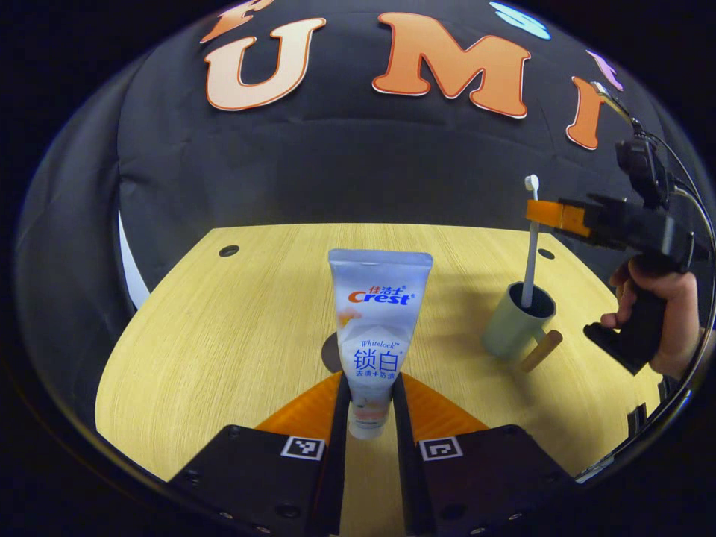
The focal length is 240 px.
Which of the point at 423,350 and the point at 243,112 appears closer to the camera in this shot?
the point at 423,350

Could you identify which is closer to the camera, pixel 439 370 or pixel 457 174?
pixel 439 370

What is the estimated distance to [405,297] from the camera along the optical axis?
0.326 ft

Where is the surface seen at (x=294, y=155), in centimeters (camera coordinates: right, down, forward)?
(-16.1, -31.7, 51.7)

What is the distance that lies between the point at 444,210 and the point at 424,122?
0.29 meters

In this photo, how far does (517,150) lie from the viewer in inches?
17.71

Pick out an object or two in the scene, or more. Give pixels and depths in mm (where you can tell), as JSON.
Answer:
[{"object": "dark round coaster", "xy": [330, 353], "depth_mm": 326}, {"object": "pale green cup", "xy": [512, 324], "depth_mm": 267}, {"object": "wooden handle", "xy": [541, 350], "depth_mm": 233}, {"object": "white toothbrush", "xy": [530, 261]}, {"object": "wooden desktop", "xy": [245, 328], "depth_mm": 364}, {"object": "black booth wall", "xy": [341, 171], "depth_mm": 556}]

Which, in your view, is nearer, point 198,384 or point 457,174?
point 198,384

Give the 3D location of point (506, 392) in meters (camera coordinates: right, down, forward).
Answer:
(0.206, 0.199, 0.245)

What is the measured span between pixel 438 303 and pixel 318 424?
372 millimetres

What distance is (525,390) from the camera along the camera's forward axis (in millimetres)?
240

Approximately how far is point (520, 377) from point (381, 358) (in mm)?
305

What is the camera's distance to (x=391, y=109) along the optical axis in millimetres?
418

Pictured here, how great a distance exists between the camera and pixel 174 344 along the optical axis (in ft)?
1.03

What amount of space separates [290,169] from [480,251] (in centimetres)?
54.7

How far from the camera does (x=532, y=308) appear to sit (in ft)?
0.94

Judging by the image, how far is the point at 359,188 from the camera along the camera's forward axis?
59.1 cm

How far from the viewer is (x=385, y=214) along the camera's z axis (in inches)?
25.62
